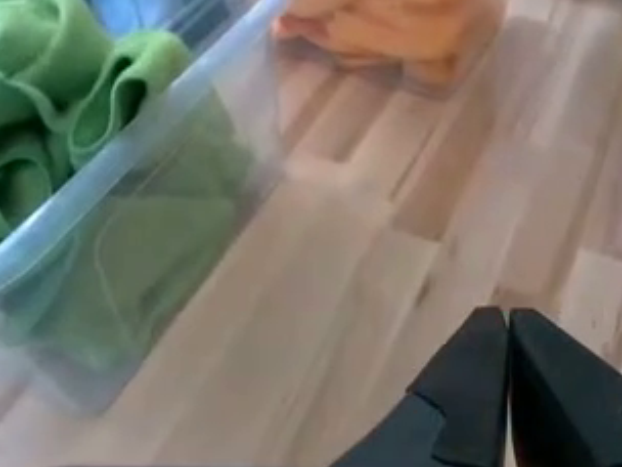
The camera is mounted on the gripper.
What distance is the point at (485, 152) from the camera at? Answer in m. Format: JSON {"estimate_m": 0.493}
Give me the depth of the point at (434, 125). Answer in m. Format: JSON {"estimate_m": 0.518}
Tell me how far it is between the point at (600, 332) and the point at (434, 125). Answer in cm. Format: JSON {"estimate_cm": 21.5}
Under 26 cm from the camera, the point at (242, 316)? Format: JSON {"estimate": false}
